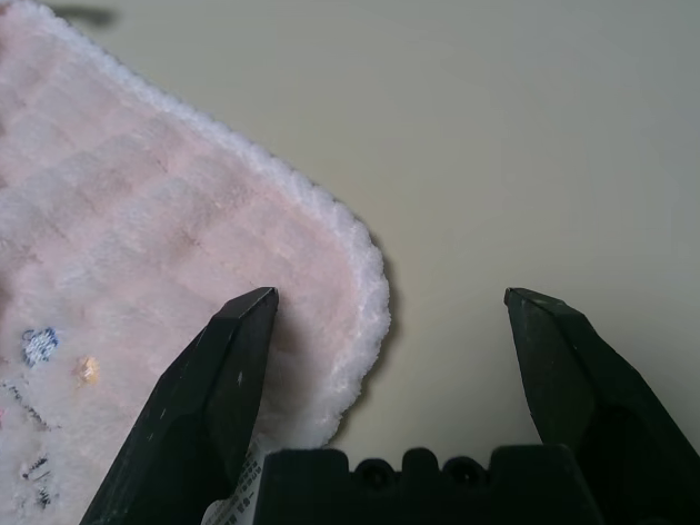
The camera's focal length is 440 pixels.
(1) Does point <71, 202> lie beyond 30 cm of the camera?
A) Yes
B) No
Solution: B)
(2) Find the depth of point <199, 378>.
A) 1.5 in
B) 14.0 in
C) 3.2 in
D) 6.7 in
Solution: C)
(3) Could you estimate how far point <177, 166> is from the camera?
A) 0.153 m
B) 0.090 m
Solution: A)
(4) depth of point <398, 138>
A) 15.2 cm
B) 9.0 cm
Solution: A)
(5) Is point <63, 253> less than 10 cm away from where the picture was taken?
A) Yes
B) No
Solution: B)
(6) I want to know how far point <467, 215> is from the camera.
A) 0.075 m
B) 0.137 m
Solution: B)
